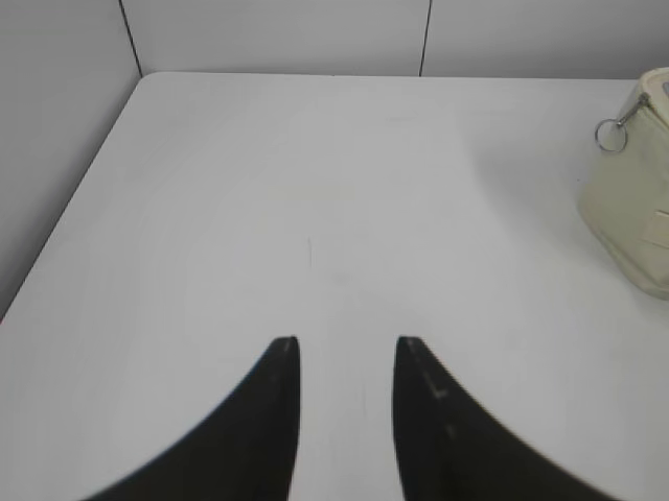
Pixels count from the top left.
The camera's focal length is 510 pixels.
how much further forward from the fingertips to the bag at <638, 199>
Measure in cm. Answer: Roughly 31.2 cm.
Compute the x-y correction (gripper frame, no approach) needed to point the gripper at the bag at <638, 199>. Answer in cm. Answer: Move 24.7 cm right and 5.6 cm down.
